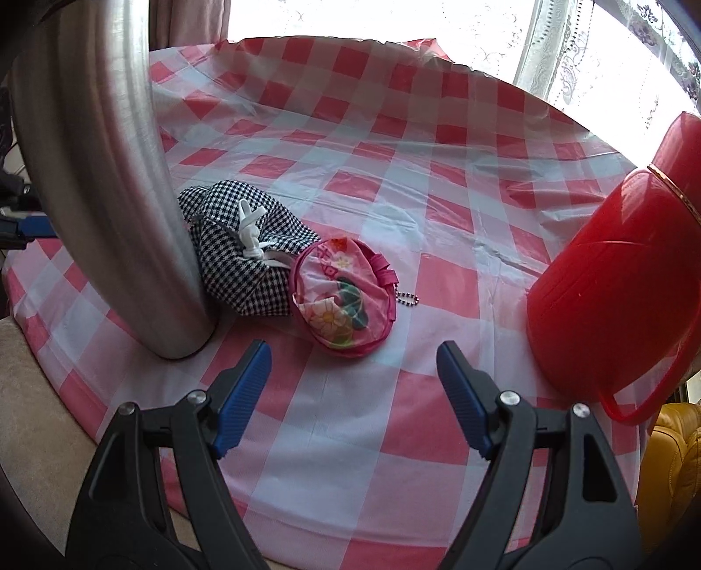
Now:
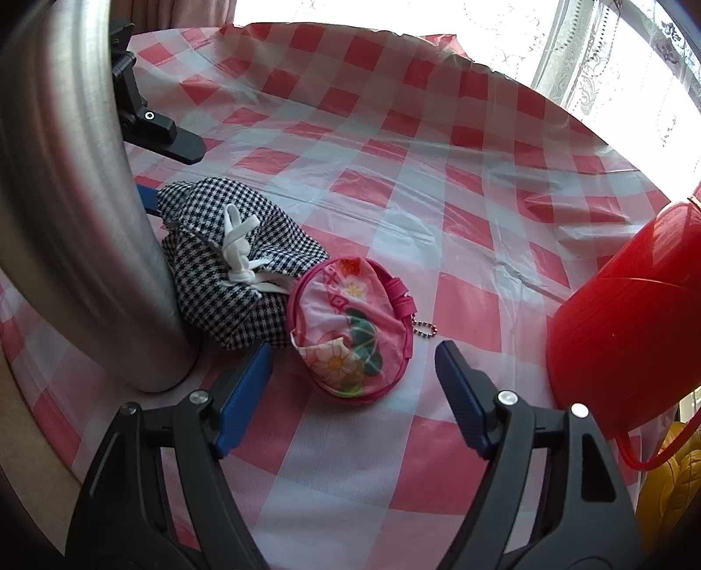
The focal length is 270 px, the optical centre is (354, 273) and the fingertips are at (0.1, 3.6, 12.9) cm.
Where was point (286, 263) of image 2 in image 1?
[288, 244]
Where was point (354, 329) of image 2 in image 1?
[342, 290]
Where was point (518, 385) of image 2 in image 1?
[497, 346]
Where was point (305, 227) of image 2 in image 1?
[303, 220]
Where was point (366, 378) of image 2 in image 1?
[354, 331]
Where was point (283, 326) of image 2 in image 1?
[287, 294]
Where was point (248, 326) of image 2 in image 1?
[258, 295]
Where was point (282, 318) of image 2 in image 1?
[286, 288]
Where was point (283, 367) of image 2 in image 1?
[288, 332]
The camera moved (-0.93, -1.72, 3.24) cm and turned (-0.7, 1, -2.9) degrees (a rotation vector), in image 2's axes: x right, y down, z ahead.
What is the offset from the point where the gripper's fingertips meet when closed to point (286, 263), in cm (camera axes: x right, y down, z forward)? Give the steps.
In image 1: (288, 244)
Lens distortion: small
Corrected for the turn = (288, 244) rotated by (0.7, -1, 2.9) degrees = (285, 237)
Shift in y = 237 − 263 = -26 px
Pixels from centre = 237 − 273 = -36 px
Depth = (focal length × move down − pixels from centre × move ahead) / shift = (270 × (-1.72) − (-36) × 3.24) / (-26) = (-464.4 − (-116.64)) / (-26) = -347.76 / (-26) = 13.4 cm
Right of the camera = (x − centre x) × depth / focal length = (286 − 354) × 13.4 / 270 = -3.4 cm
Down from the camera = (y − centre y) × depth / focal length = (263 − 273) × 13.4 / 270 = -0.5 cm
From the fingertips = (right, down, depth) − fingertips = (-3.4, -0.5, 13.4) − (0.1, 3.6, 12.9) = (-3.5, -4.1, 0.5) cm
Between the fingers? no
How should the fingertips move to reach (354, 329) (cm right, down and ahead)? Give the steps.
In image 1: (342, 290)
Lens distortion: small
Corrected for the turn = (342, 290) rotated by (0.7, -1, 2.9) degrees = (337, 286)
Shift in y = 286 − 329 = -43 px
Pixels from centre = 286 − 273 = 13 px
Depth = (focal length × move down − pixels from centre × move ahead) / shift = (270 × (-1.72) − 13 × 3.24) / (-43) = (-464.4 − 42.12) / (-43) = -506.52 / (-43) = 11.8 cm
Right of the camera = (x − centre x) × depth / focal length = (354 − 354) × 11.8 / 270 = 0.0 cm
Down from the camera = (y − centre y) × depth / focal length = (329 − 273) × 11.8 / 270 = 2.4 cm
From the fingertips = (right, down, depth) − fingertips = (0.0, 2.4, 11.8) − (0.1, 3.6, 12.9) = (-0.1, -1.2, -1.1) cm
Between the fingers? maybe
